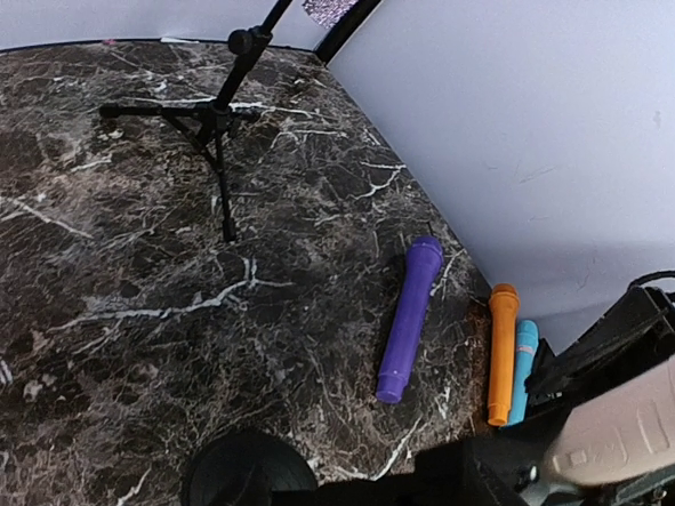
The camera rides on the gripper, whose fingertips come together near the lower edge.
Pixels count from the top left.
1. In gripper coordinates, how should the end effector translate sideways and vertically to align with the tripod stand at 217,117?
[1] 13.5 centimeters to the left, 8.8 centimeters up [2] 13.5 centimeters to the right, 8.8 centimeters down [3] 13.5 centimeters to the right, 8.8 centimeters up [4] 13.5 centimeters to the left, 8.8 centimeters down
[1]
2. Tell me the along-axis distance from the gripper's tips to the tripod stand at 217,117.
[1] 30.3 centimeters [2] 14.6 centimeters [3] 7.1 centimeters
[1]
